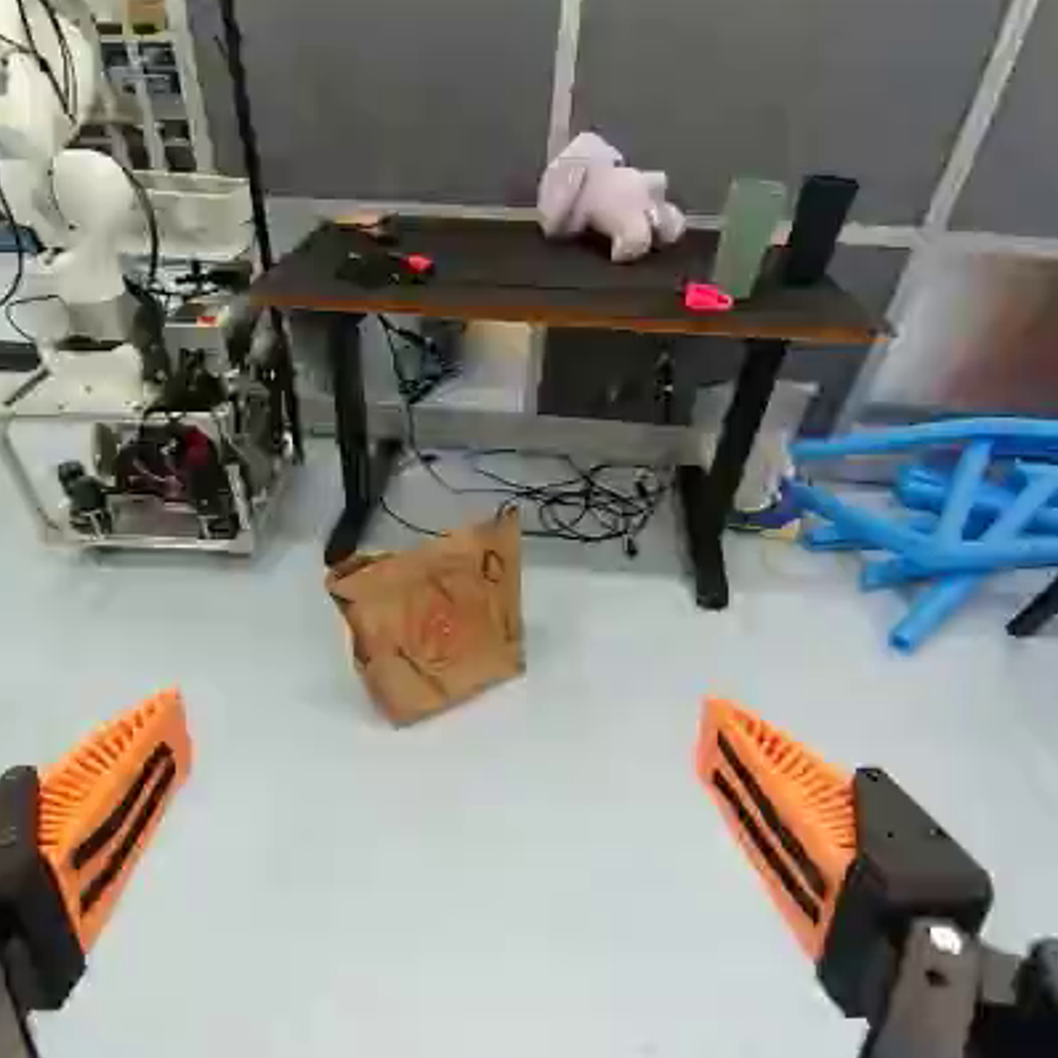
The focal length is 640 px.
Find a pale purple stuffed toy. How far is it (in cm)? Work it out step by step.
Pixel: (610, 198)
Edges: (547, 173), (677, 238)
Span in pixels = sqrt((677 - 547)^2 + (238 - 173)^2) = 145 px
Physical span ≈ 30.3 cm
Depth = focal length * physical span / span in pixels = 640 * 30.3 / 145 = 133.7 cm
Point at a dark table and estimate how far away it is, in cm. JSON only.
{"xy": [474, 283], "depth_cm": 117.1}
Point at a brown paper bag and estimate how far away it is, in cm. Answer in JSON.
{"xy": [437, 628], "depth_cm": 117.0}
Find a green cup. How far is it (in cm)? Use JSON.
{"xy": [748, 237], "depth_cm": 103.8}
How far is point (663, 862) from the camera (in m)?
1.015
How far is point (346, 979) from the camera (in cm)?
88.5
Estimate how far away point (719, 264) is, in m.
1.097
